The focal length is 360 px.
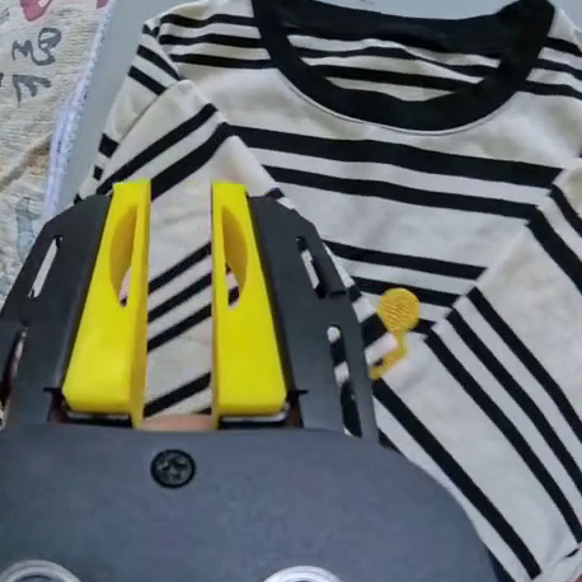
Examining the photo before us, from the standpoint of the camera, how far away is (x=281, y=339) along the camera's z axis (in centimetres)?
7.7

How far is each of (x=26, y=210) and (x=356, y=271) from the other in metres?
0.329

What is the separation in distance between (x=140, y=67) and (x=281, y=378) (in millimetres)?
248

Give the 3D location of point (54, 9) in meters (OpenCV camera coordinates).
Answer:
(-0.280, -0.348, 0.281)

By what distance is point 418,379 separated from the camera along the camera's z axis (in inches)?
8.83

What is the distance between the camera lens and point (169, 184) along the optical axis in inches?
9.12

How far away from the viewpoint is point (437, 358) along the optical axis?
8.72 inches

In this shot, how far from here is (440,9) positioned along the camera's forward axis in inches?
8.34

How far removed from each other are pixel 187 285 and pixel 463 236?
0.590 ft

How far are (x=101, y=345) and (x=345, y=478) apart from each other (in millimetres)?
51

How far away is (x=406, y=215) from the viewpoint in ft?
0.732

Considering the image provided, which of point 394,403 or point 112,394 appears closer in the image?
point 112,394

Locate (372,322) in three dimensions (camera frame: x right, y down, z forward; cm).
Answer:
(4.8, 1.9, 21.5)

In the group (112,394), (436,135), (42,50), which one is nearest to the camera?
(112,394)

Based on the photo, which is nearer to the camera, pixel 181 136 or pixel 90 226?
pixel 90 226

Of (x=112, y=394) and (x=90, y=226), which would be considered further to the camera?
(x=90, y=226)

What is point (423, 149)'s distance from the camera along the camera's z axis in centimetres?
21.6

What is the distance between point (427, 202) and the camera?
22.1cm

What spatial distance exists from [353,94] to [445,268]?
0.123m

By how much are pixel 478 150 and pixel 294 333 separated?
0.204m

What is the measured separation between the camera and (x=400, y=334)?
0.736 feet

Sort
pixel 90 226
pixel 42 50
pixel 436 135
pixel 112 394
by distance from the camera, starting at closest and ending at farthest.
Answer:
1. pixel 112 394
2. pixel 90 226
3. pixel 436 135
4. pixel 42 50

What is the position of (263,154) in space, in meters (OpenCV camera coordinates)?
(-0.016, -0.091, 0.232)
